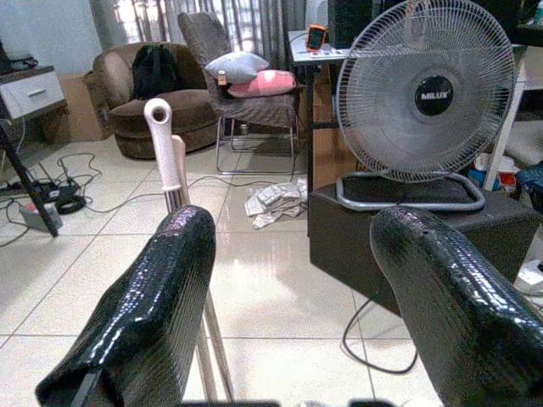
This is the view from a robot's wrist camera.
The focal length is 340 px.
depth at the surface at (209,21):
1836 mm.
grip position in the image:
(162,135)
